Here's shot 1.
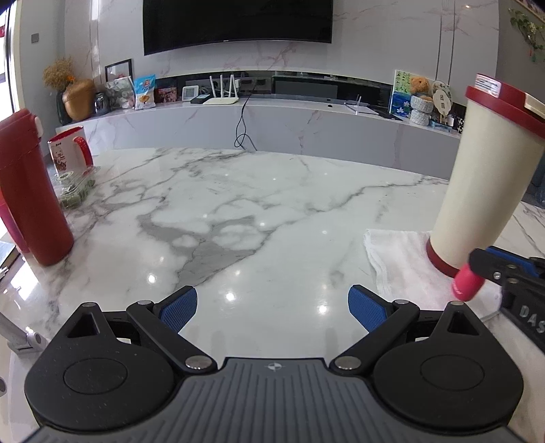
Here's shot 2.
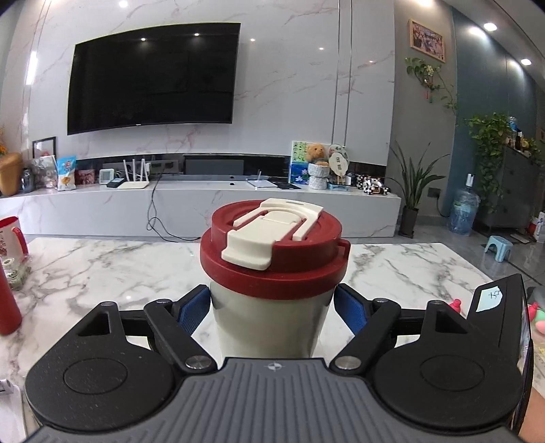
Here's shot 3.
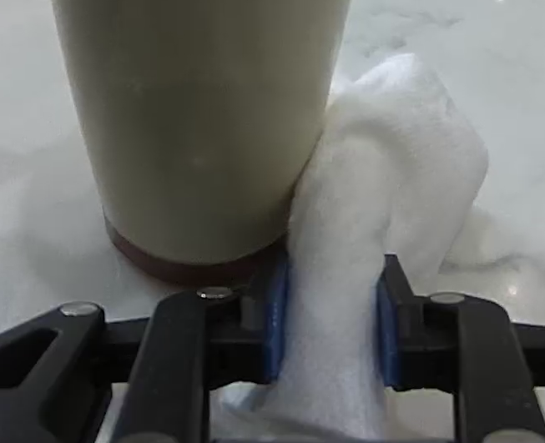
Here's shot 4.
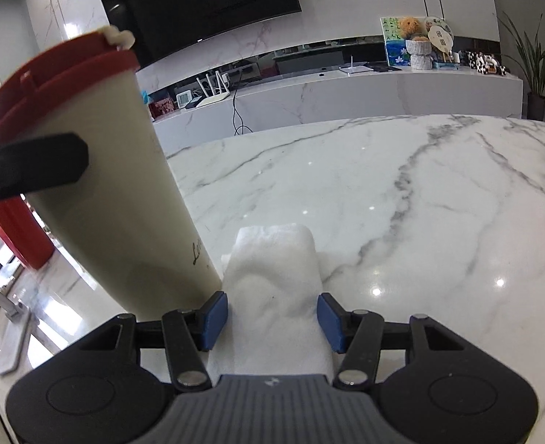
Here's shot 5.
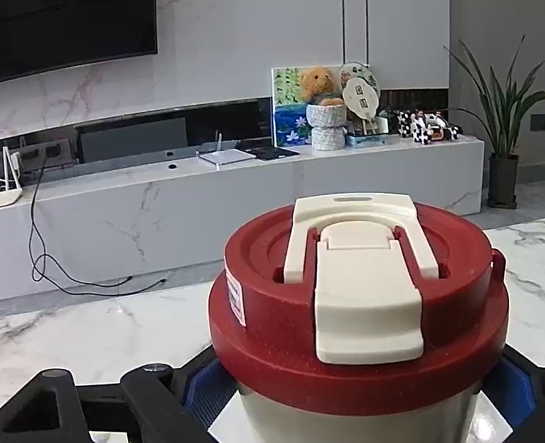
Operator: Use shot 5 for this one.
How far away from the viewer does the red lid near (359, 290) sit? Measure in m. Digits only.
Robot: 0.094
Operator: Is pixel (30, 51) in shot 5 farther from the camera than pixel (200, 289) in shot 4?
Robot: Yes.
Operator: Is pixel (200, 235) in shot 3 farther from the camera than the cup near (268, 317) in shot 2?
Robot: Yes.
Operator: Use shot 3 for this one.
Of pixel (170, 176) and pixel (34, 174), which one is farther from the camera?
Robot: pixel (34, 174)
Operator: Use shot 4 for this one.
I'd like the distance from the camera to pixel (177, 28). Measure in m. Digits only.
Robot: 1.193
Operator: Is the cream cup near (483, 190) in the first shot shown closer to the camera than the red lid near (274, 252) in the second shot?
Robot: No.
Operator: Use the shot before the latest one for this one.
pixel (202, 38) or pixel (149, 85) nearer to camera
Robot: pixel (202, 38)
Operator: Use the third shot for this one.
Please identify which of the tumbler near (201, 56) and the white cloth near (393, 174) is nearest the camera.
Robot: tumbler
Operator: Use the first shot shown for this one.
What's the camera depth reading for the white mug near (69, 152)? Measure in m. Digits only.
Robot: 0.311
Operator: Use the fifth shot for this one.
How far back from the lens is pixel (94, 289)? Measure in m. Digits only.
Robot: 1.344
